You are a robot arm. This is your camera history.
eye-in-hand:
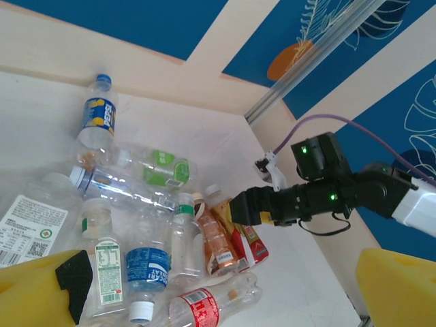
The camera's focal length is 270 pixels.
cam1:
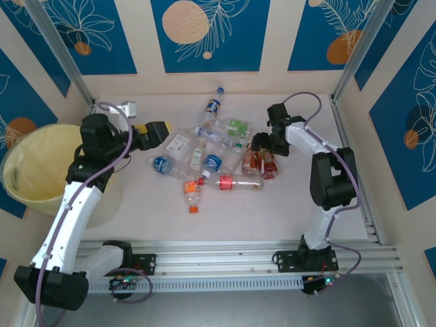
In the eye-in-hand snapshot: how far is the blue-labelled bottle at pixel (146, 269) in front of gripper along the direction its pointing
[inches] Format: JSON {"value_in": 7.6}
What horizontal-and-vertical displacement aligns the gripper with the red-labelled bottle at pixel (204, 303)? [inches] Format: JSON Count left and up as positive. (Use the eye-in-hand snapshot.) {"left_in": 0.9, "up_in": -10.9}
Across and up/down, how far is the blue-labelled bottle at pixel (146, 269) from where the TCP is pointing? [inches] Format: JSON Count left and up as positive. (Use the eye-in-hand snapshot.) {"left_in": 3.9, "up_in": -8.4}
